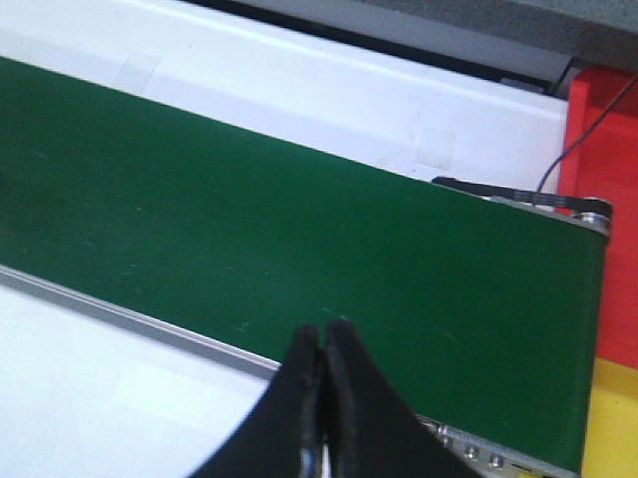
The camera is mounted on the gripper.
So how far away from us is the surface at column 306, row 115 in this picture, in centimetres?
about 48.2 centimetres

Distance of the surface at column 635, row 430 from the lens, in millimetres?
about 370 millimetres

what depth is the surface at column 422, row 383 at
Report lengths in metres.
about 0.319 metres

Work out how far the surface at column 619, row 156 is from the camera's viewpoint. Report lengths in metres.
about 0.468 metres

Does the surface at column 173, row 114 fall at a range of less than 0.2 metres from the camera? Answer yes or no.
no

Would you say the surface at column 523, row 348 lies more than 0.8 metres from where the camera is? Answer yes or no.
no

